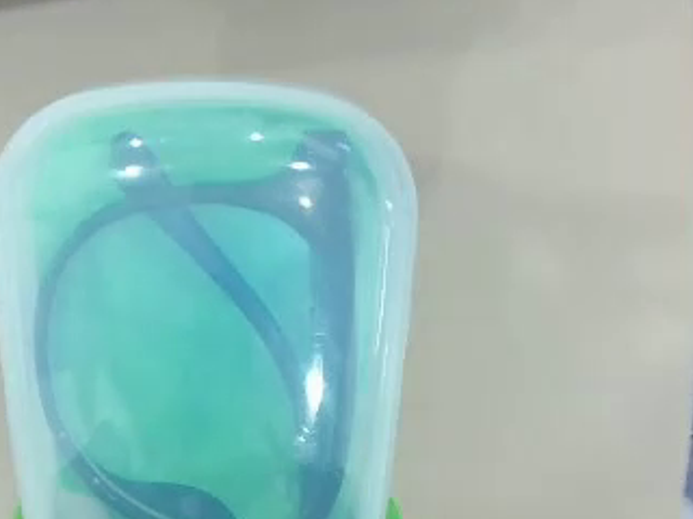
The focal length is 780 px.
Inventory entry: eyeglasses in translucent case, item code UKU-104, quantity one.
Prompt: Is the spot at pixel [55, 390] nearer to the camera than the spot at pixel [419, 271], or the other way round? Answer in JSON.
Response: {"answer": "spot at pixel [55, 390]"}

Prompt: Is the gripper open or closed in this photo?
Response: It cannot be determined, because the gripper's jaws are not clearly visible.

Prompt: What distance separates the spot at pixel [35, 336] from the camera, in meters? Answer in JSON.
Response: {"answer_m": 0.103}

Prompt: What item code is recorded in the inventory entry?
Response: UKU-104

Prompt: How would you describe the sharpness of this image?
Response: The image is somewhat soft and slightly blurred.

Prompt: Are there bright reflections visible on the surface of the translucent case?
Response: Yes, there are.

